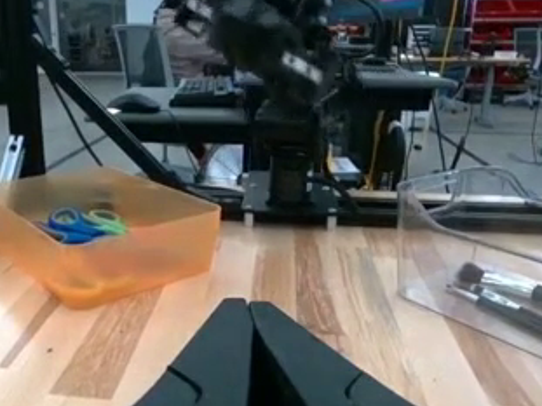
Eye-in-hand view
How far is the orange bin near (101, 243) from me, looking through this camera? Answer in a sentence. The image puts the orange bin near (101, 243) at a depth of 0.490 m.
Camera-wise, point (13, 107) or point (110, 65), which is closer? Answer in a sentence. In this photo, of point (13, 107) and point (110, 65), the one closer to the camera is point (13, 107).
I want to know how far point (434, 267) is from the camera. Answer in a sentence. In this image, the depth of point (434, 267) is roughly 0.629 m.
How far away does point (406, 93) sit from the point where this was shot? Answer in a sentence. Relative to the camera, point (406, 93) sits at a depth of 1.258 m.
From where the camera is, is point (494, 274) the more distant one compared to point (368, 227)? no
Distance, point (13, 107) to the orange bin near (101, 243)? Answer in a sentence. Measured point to point, point (13, 107) and the orange bin near (101, 243) are 0.339 m apart.
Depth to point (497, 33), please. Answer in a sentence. The distance between the lens and point (497, 33) is 5.226 m.
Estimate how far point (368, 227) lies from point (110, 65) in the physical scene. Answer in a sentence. Measured in 3D, the distance from point (110, 65) to point (368, 227) is 4.123 m.
